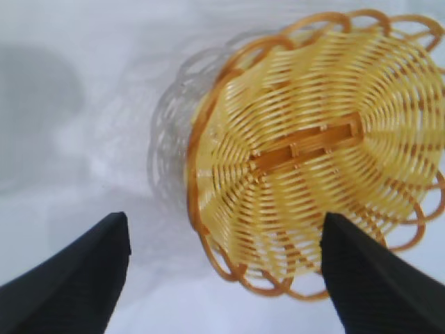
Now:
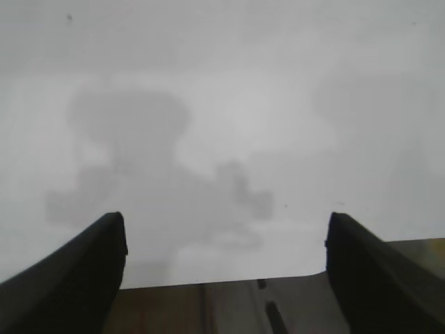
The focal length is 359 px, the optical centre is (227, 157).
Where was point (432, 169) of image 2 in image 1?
out of view
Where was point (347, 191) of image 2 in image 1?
out of view
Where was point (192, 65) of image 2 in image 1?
out of view
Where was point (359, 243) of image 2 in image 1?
on the gripper
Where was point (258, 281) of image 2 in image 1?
out of view
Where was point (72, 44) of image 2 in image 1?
out of view
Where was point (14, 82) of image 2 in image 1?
out of view
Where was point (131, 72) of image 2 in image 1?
out of view
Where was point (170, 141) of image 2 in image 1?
out of view
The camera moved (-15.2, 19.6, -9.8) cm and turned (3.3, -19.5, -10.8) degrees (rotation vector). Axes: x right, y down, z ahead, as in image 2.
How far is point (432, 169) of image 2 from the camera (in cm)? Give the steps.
Match in image 1: out of view, so can't triangulate
Depth by eye ≈ 29.3 cm
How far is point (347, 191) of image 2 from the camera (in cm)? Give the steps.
Match in image 1: out of view, so can't triangulate
Depth by eye ≈ 29.0 cm
